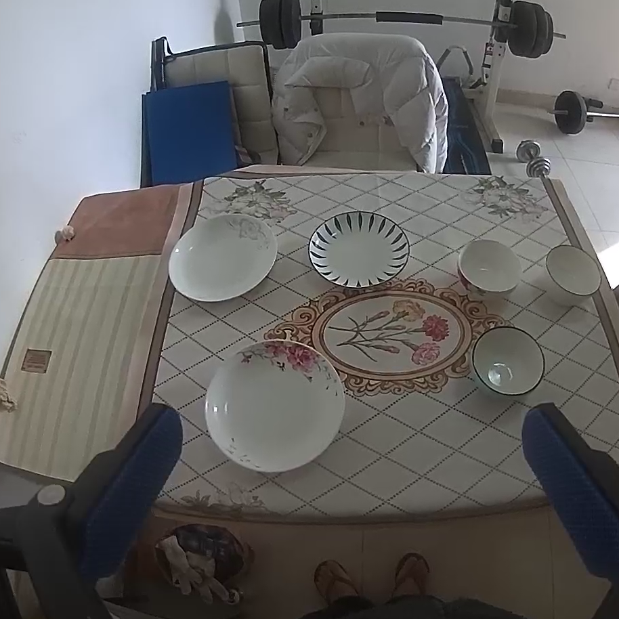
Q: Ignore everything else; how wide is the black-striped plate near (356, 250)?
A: 0.188 m, roughly.
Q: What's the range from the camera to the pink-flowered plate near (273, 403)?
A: Depth: 0.608 m.
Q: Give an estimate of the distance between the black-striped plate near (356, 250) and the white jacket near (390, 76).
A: Close to 0.763 m.
